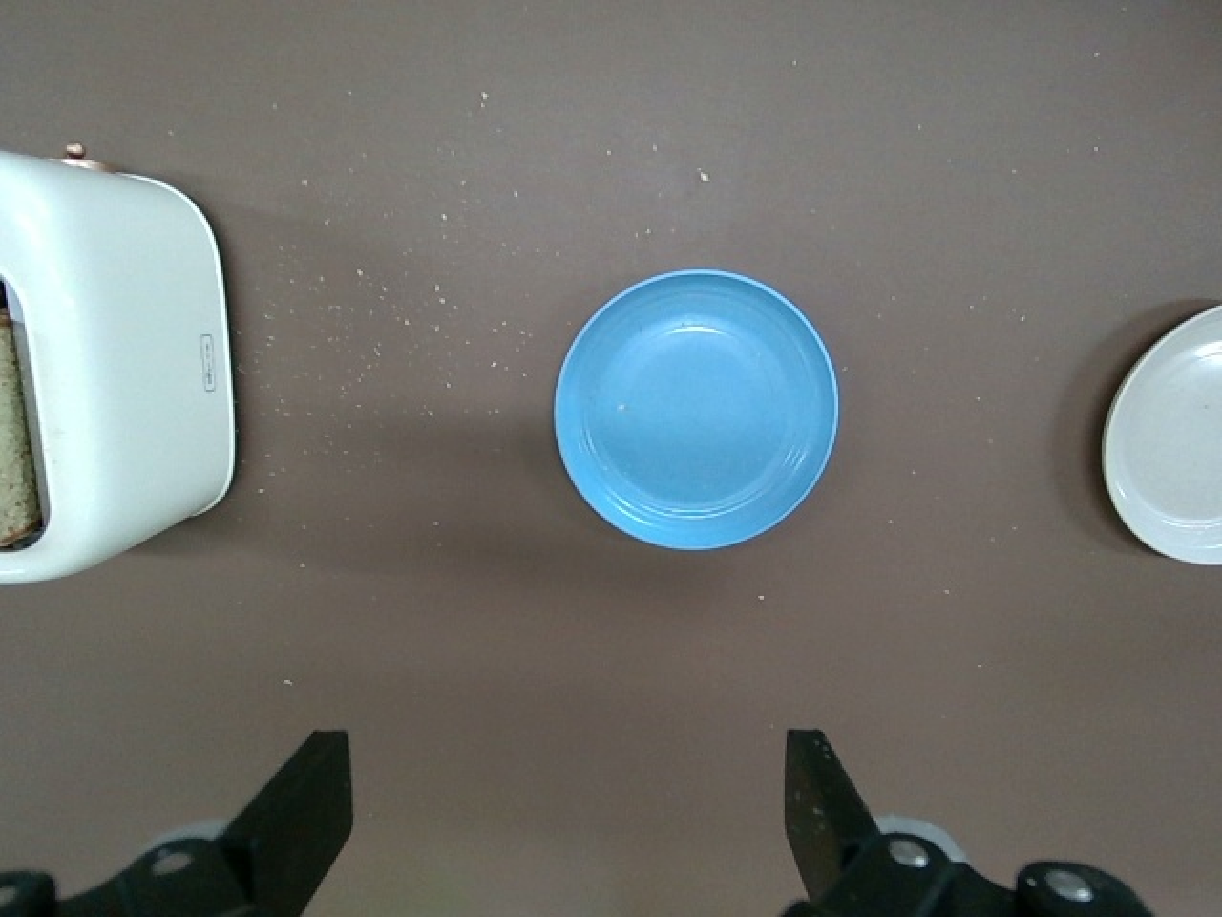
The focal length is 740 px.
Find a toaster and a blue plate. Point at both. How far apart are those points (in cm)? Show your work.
Toaster: at (125, 362), depth ≈ 39.7 cm
Blue plate: at (699, 407), depth ≈ 53.3 cm
Offset in the image plane ≈ 32.6 cm
Depth offset = 53.3 − 39.7 = 13.6 cm
Straight-line distance = √(offset in the image plane² + depth offset²) = √(32.6² + 13.6²) = 35.3 cm
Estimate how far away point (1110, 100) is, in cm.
49.6
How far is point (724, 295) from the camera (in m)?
0.51
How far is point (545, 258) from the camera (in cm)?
51.3
